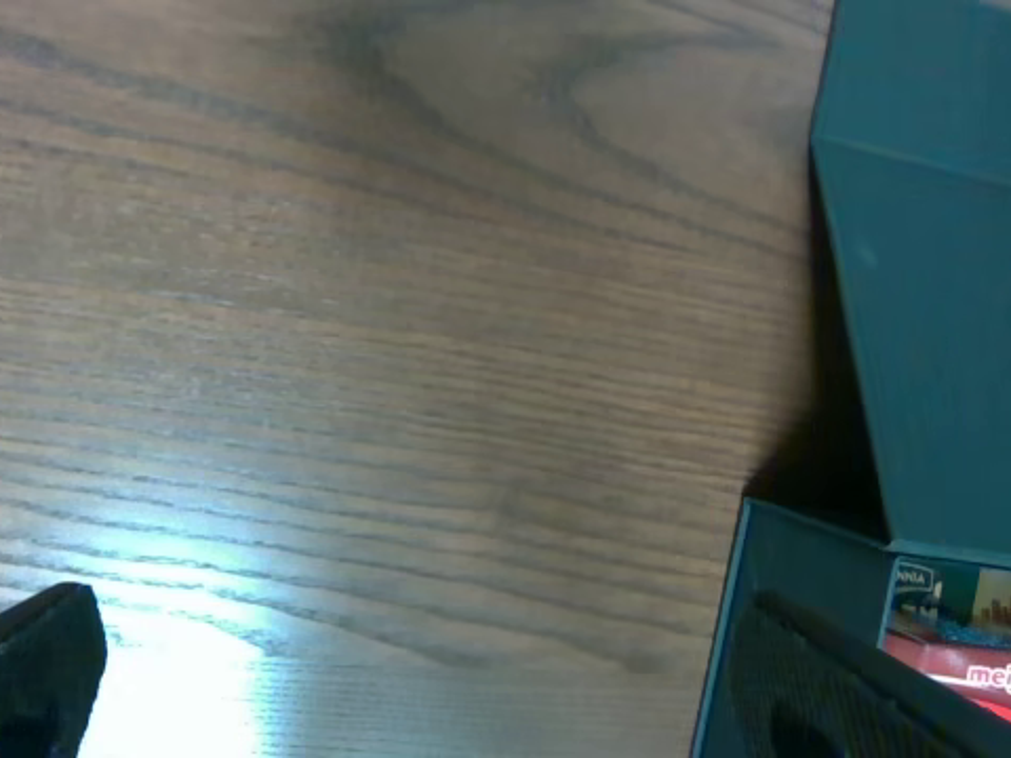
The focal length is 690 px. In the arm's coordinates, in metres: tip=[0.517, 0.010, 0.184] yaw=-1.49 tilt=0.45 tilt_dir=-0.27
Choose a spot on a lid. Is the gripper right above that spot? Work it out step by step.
Lid: at (946, 118)
Going straight down, the gripper lands at: (333, 443)
Error right in the picture ≈ 0.281 m
Error up in the picture ≈ 0.149 m
Picture right, in the arm's axes = (cos(yaw), sin(yaw)) = (cos(-1.49), sin(-1.49)) = (0.081, -0.997)
Picture up, in the arm's axes = (-sin(yaw), cos(yaw)) = (0.997, 0.081)
Move = error right × picture right + error up × picture up = 0.281 × (0.081, -0.997) + 0.149 × (0.997, 0.081) = (0.171, -0.268) m
New position = tip + move = (0.517, 0.010) + (0.171, -0.268) = (0.688, -0.258) m
Length of the move = √(0.171² + (-0.268)²) = 0.318 m
Lined up (within 0.02 m)? 0.318 ≥ 0.02, so no
